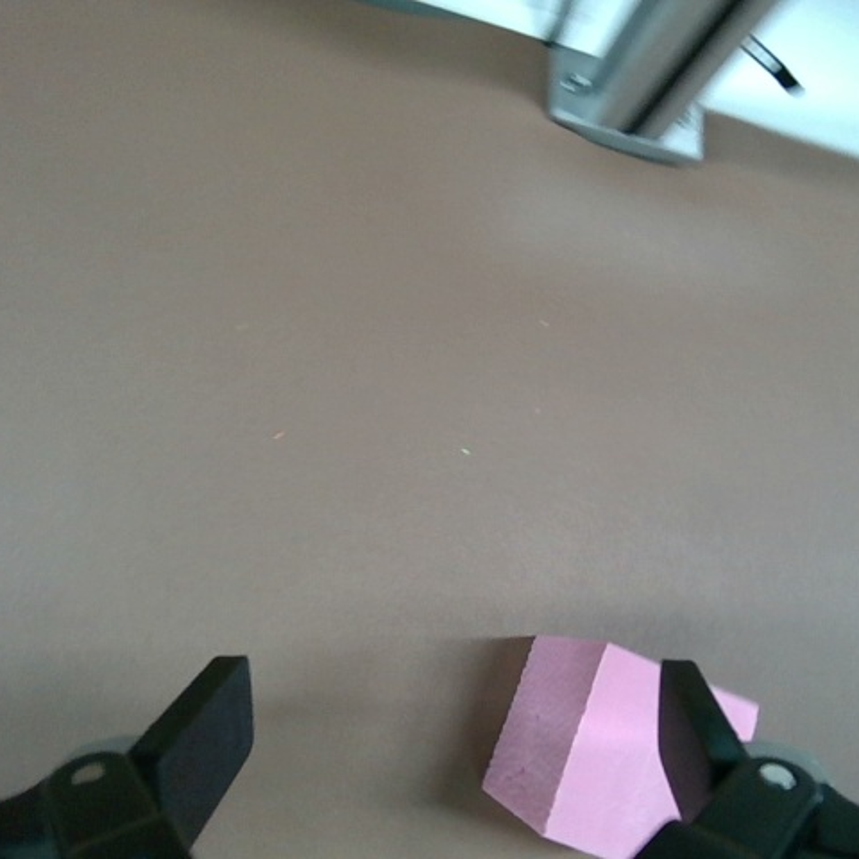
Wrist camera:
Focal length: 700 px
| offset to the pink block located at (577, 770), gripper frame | Right by 3.4 centimetres / down by 4.2 centimetres / forward by 4.1 centimetres |
